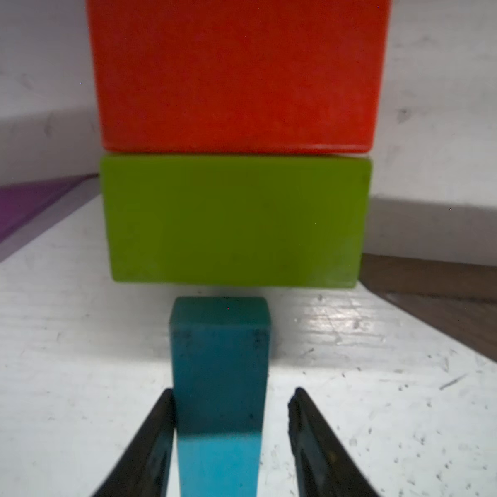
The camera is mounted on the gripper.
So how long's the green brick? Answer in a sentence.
I'd put the green brick at 6.0 cm.

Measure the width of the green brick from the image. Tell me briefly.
About 2.8 cm, judging by the image.

